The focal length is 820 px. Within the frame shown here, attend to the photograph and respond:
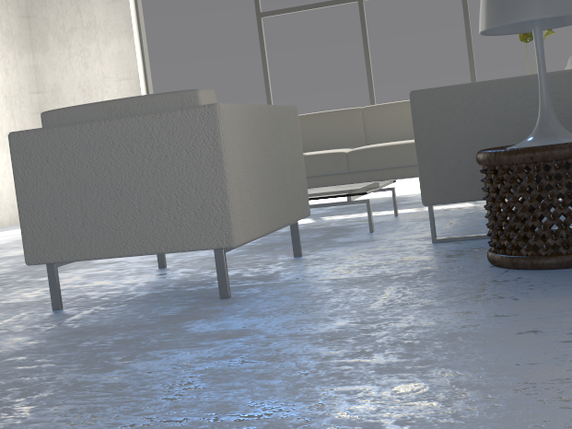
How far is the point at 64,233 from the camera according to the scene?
2.65 meters

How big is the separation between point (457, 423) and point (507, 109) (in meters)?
1.94

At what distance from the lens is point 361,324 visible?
1.94 m

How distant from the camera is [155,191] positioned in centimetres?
253

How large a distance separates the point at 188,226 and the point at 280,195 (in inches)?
19.0

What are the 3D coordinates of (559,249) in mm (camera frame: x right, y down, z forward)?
(776, 101, 2292)

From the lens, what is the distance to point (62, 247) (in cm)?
266

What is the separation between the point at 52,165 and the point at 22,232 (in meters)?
0.25

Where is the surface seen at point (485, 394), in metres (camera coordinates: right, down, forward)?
(0.33, 0.29, 1.33)

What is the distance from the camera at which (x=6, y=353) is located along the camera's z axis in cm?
215

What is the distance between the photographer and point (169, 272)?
3.26m

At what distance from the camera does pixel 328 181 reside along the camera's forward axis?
5266mm

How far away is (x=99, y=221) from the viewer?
103 inches

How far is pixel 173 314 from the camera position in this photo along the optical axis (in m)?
2.38

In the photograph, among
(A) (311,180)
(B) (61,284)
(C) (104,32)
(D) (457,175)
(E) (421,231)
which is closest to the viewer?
(D) (457,175)

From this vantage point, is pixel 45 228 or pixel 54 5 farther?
pixel 54 5

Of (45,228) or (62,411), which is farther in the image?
(45,228)

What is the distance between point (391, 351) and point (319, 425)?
0.41m

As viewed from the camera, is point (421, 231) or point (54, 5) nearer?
point (421, 231)

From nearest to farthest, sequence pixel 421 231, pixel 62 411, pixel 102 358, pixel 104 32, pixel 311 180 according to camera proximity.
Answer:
pixel 62 411 < pixel 102 358 < pixel 421 231 < pixel 311 180 < pixel 104 32

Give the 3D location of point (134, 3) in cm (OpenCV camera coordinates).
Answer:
(-153, -214, 825)

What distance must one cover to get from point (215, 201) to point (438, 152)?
98 centimetres

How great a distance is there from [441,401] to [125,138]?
5.01ft
